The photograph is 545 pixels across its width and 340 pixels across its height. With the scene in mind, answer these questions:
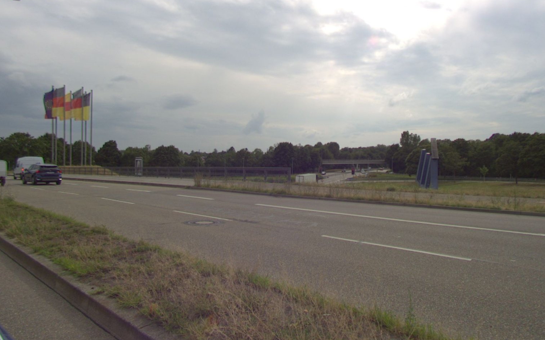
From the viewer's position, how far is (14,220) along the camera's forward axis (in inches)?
308

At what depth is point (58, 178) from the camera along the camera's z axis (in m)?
26.8

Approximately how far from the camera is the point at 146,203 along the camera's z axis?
15.3m

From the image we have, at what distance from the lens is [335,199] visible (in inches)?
666

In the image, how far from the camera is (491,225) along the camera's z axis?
980 cm

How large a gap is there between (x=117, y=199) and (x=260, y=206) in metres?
7.02

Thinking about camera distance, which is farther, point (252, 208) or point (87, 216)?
point (252, 208)

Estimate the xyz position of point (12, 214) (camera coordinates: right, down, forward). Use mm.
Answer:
(-6245, 1040, 8908)

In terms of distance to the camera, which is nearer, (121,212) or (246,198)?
(121,212)

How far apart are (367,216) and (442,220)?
88.5 inches

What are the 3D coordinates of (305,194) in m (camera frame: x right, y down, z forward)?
(1.63, 1.19, 18.09)

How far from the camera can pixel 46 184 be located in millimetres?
26375

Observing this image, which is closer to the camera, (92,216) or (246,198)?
(92,216)

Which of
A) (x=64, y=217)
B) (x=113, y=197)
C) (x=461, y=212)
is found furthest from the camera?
(x=113, y=197)

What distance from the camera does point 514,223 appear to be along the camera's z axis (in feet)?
34.2

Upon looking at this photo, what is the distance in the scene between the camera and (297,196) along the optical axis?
18237mm

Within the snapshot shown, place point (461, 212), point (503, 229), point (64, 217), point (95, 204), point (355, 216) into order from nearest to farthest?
point (503, 229) < point (64, 217) < point (355, 216) < point (461, 212) < point (95, 204)

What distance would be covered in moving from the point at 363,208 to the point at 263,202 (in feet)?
15.0

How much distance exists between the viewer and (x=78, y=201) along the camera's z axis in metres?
15.7

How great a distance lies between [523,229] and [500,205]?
17.5 ft

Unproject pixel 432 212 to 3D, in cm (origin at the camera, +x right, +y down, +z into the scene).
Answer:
(572, 149, 1281)

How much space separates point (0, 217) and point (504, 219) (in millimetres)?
13789

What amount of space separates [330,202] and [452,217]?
592 cm
